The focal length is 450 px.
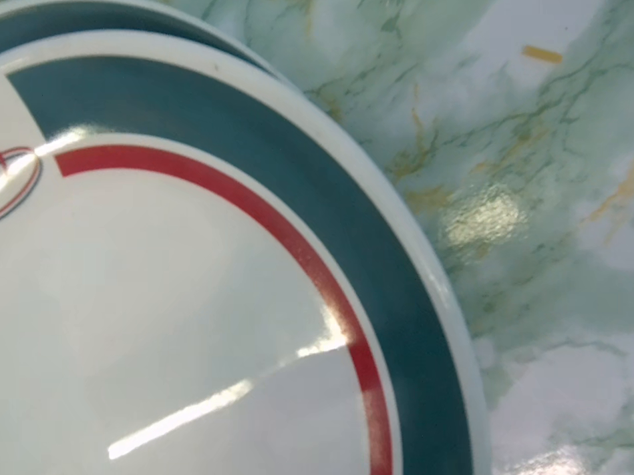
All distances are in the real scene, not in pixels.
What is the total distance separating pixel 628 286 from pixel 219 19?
13.2cm

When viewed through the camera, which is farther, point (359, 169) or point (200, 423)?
point (200, 423)

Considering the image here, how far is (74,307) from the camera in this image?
0.131m

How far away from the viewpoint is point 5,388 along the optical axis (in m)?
0.136

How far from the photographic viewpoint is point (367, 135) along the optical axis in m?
0.128

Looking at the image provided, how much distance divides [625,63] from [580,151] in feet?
0.071

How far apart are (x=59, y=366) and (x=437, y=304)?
0.115 metres

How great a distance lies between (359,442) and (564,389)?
0.194 feet

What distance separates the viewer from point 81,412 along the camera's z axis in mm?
134

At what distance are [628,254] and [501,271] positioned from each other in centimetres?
3.1

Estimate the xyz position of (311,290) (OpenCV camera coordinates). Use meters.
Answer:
(-0.001, 0.013, 0.110)

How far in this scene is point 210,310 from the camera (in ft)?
0.403

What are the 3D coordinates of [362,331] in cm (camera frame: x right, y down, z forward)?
(1.1, 2.1, 10.5)

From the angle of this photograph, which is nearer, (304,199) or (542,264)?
(304,199)

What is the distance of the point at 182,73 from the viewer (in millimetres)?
99

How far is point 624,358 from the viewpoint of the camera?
118mm

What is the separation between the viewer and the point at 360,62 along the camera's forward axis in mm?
128

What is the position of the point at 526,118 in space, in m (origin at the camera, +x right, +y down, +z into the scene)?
(0.055, -0.029, 0.120)

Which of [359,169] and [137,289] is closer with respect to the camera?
[359,169]

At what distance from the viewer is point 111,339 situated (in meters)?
0.131
